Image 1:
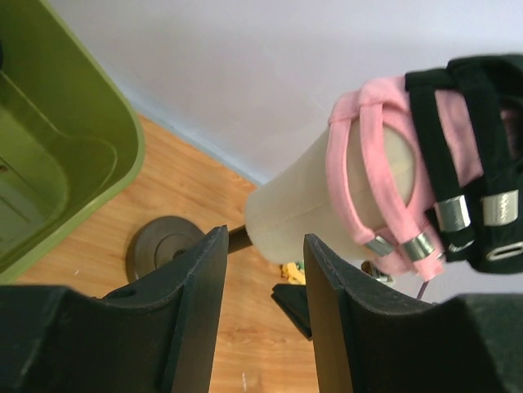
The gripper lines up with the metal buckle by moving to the right.
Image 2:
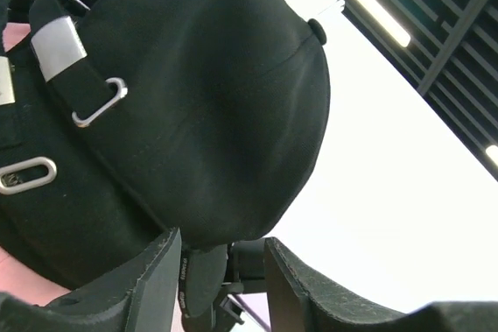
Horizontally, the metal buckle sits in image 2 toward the left.
